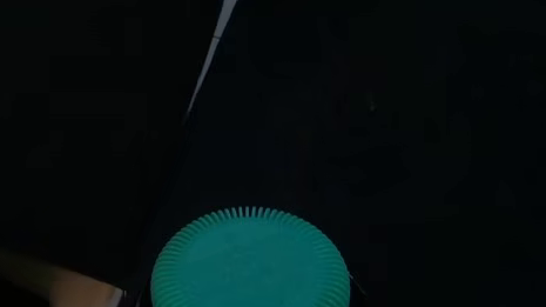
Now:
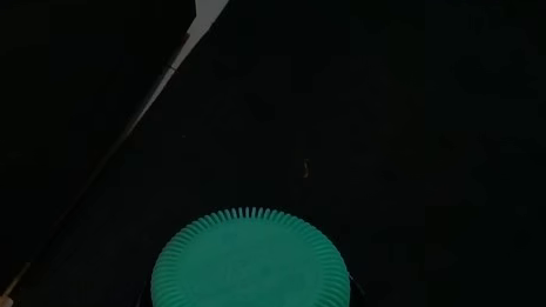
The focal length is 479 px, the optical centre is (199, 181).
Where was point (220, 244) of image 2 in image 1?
on the gripper
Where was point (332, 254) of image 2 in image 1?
on the gripper
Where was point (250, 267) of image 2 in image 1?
on the gripper
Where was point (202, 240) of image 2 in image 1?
on the gripper
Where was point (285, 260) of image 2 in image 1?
on the gripper
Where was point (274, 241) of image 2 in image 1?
on the gripper
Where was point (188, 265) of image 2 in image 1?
on the gripper
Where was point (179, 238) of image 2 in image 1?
on the gripper
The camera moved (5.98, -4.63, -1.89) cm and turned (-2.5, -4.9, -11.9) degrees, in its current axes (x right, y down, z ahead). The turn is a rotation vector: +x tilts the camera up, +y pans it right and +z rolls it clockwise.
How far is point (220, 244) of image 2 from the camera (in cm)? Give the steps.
In image 1: it moves with the camera, so can't triangulate
Estimated depth ≈ 7.9 cm
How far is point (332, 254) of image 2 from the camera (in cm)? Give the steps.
In image 1: it moves with the camera, so can't triangulate
Estimated depth ≈ 7.9 cm
